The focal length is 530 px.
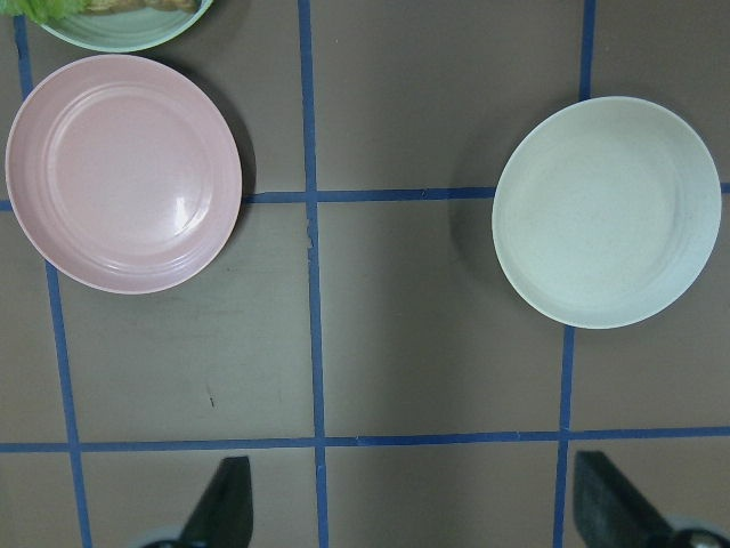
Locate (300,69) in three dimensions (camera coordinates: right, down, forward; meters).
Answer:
(-0.058, -0.179, 0.459)

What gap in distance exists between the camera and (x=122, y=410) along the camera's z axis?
1.692 ft

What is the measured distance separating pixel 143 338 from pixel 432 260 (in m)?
0.284

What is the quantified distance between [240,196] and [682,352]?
44.2cm

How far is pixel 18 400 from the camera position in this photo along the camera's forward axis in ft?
1.682

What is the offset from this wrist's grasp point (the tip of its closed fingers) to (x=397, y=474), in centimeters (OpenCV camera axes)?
(1.7, 14.2, 37.1)

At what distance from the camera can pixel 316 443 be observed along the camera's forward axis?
525 mm

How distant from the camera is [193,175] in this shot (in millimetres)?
473

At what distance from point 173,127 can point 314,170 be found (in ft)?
0.419

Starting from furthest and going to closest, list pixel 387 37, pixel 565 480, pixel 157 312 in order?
pixel 565 480 → pixel 157 312 → pixel 387 37

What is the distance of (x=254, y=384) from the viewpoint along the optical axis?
1.681 feet

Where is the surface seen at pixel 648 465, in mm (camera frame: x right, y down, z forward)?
(283, 191, 533)

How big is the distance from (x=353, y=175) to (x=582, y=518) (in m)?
0.375

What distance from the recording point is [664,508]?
0.543m

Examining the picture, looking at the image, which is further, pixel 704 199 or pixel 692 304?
pixel 692 304

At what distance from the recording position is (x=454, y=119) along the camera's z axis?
0.466 meters

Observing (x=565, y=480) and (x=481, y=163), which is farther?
(x=565, y=480)

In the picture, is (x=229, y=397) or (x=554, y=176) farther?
(x=229, y=397)

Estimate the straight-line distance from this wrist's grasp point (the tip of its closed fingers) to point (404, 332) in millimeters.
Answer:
344

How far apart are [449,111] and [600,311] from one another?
0.228m

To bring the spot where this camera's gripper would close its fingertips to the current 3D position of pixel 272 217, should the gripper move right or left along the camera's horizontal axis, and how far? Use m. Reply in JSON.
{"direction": "left", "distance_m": 0.100}

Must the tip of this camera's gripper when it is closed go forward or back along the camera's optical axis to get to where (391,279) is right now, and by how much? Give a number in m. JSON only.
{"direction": "forward", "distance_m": 0.333}

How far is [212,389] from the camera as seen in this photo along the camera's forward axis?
1.684 ft

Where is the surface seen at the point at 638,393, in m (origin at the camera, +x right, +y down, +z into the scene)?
(0.264, 0.115, 0.517)

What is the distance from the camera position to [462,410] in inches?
20.43

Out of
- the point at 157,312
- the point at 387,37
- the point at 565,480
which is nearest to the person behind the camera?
the point at 387,37

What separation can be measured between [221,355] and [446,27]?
359 mm
